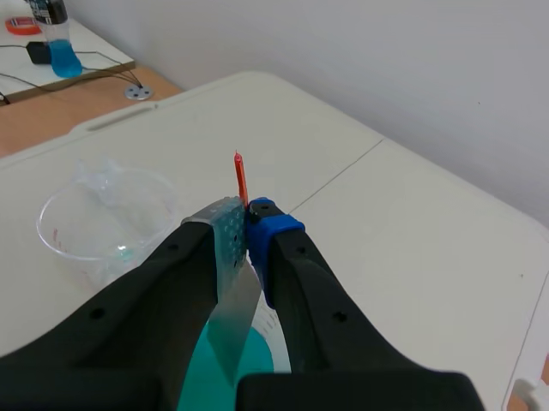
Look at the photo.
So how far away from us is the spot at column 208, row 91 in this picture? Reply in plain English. The spot at column 208, row 91 lies at roughly 52.8 centimetres from the camera.
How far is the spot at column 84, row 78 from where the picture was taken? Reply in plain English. The spot at column 84, row 78 sits 88.5 centimetres from the camera.
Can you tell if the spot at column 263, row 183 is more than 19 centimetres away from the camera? yes
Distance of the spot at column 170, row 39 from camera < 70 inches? yes
